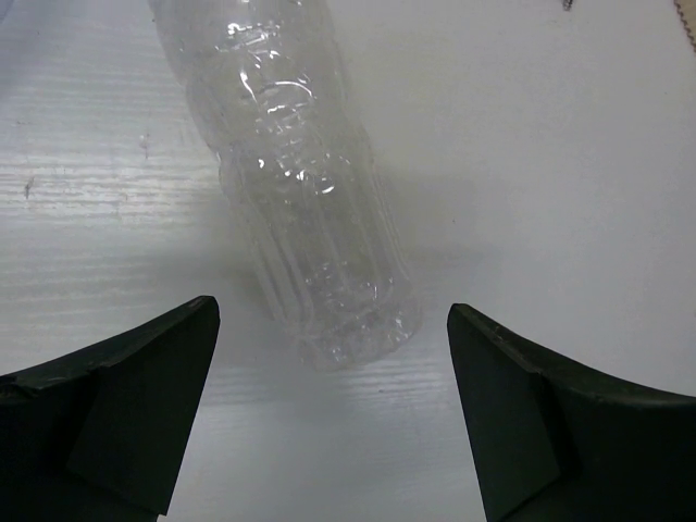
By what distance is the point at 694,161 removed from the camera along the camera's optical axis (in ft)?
0.894

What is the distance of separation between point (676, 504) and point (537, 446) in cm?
2.9

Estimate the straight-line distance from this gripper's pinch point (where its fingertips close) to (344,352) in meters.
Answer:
0.080

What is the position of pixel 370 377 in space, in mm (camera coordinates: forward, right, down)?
(230, 12, 61)

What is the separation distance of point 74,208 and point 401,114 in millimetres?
158

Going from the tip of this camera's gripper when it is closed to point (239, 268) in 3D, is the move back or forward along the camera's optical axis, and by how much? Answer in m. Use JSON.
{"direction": "forward", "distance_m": 0.055}

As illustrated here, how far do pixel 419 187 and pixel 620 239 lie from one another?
0.462 feet

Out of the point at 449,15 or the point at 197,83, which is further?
the point at 449,15

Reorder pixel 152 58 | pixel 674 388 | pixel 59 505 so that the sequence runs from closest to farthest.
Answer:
pixel 59 505, pixel 152 58, pixel 674 388

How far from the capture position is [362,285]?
8.65 inches

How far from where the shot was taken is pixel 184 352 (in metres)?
0.124

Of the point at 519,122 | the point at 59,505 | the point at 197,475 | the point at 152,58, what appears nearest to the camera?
the point at 59,505

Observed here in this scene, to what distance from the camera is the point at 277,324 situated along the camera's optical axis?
21.3 cm

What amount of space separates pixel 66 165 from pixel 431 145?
0.170 m

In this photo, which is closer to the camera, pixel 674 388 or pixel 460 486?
pixel 460 486

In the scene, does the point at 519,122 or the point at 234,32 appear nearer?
the point at 234,32

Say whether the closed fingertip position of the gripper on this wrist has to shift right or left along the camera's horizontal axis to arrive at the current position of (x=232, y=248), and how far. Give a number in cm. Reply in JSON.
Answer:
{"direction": "left", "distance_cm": 4.9}

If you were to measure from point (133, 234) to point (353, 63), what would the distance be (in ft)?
0.431

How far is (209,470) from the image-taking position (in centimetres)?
21.2

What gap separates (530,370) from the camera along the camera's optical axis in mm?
85

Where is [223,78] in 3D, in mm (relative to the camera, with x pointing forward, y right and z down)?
(192, -56, -84)

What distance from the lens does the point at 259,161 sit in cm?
20.1

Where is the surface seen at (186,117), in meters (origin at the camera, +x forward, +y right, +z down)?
(0.190, -0.072, -0.066)

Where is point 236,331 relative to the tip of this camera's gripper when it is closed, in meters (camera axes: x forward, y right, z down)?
(0.058, -0.048, 0.016)

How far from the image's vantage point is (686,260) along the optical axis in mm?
281

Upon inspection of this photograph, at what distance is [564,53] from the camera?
0.238 m

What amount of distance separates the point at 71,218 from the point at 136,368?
12.0cm
